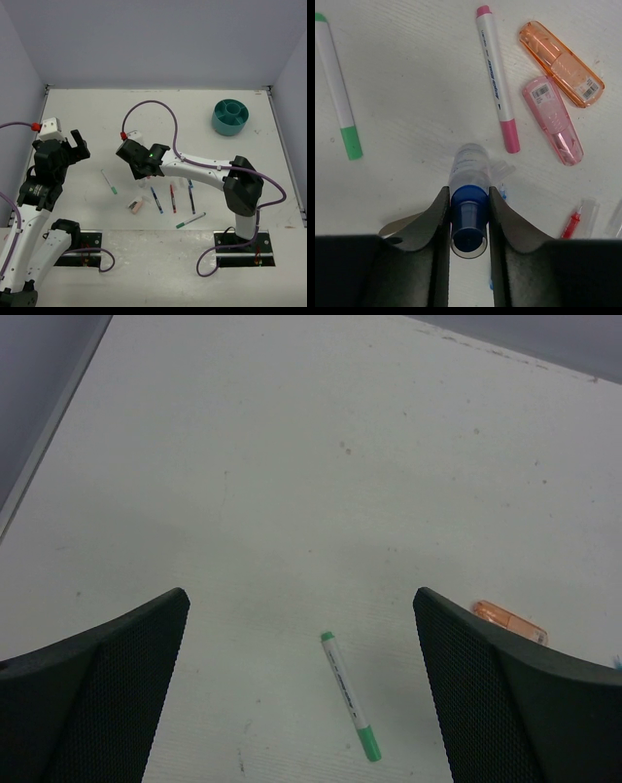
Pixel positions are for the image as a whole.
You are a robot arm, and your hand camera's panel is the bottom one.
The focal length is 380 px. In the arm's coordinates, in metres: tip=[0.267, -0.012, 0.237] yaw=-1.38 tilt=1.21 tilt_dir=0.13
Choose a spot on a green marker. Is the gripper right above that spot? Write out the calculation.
Green marker: pixel (350, 696)
Where the gripper would land: (264, 662)
Gap right in the image ≈ 0.081 m
Gap up in the image ≈ -0.031 m
Image right, in the arm's axes = (cos(yaw), sin(yaw)) = (cos(-1.38), sin(-1.38)) = (0.190, -0.982)
Image up, in the arm's axes = (-sin(yaw), cos(yaw)) = (0.982, 0.190)
Move = gap right * image right + gap up * image up = 0.081 * (0.190, -0.982) + (-0.031) * (0.982, 0.190) = (-0.015, -0.085) m
Goal = tip + move = (0.267, -0.012) + (-0.015, -0.085) = (0.252, -0.097) m
Length of the move = sqrt((-0.015)^2 + (-0.085)^2) = 0.086 m
Lined up (within 0.02 m)? 0.086 >= 0.02, so no
